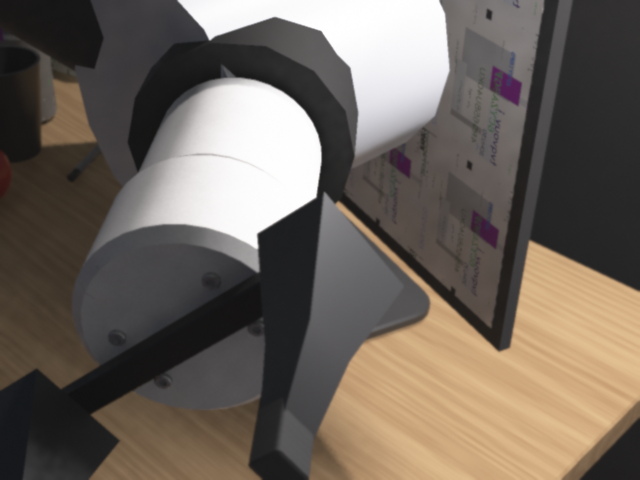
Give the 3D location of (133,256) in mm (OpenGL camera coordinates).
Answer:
(-48, -4, -243)

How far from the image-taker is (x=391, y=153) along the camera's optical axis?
58.3 centimetres

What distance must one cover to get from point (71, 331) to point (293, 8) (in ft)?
1.47

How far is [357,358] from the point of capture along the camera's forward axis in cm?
70.9

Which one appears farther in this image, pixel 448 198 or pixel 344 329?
pixel 448 198

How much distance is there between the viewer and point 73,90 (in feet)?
3.56

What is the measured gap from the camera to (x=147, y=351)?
0.25 meters

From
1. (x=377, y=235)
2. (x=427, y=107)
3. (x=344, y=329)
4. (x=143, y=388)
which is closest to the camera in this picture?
(x=344, y=329)

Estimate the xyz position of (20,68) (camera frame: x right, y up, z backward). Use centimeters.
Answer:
(-29.9, 17.1, -94.6)

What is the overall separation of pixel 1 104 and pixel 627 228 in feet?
2.29

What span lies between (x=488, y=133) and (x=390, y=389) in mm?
254

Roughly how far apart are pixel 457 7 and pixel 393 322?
0.30 meters

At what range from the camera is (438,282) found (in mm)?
572

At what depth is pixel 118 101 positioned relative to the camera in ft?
1.24

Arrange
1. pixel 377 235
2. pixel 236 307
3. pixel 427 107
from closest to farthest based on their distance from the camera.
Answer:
pixel 236 307 < pixel 427 107 < pixel 377 235

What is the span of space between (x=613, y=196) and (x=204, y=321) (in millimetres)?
929

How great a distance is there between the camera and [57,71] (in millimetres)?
1127

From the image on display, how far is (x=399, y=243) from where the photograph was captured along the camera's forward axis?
0.60 m

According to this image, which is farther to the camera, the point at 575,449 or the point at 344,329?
the point at 575,449

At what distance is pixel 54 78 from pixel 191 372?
0.92 m

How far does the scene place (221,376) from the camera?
26.3 cm

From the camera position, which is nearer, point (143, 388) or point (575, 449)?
point (143, 388)

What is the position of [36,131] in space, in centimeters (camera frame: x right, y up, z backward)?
(-28.1, 10.7, -93.9)
